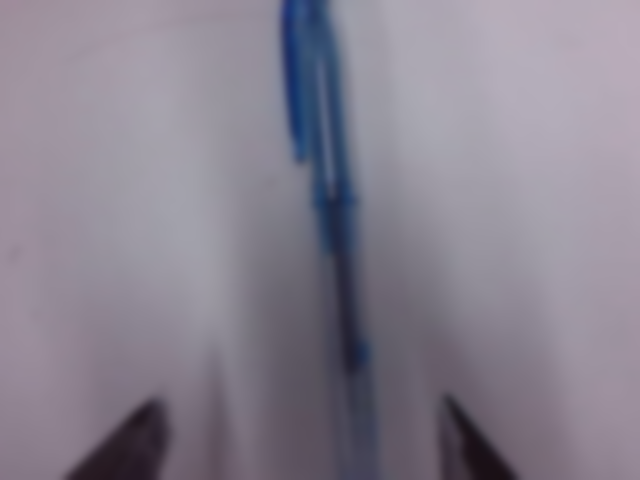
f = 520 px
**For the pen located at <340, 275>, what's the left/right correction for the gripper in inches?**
It comes to 0.3 inches to the right.

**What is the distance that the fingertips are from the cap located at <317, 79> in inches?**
About 3.2 inches from the cap located at <317, 79>.

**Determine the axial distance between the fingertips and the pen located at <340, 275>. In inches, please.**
1.9 inches.

